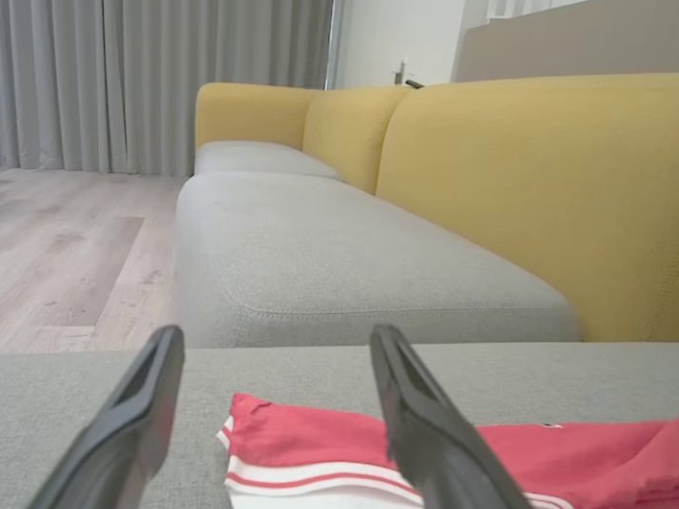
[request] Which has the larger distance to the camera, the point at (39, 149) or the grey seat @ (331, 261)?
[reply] The point at (39, 149)
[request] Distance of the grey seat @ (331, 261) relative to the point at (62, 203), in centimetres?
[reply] Around 215.8 cm
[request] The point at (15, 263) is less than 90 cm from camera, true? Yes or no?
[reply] No
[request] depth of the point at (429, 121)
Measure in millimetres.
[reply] Around 1360 mm
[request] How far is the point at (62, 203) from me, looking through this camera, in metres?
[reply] Around 2.289 m
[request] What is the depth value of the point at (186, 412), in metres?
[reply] Around 0.282 m
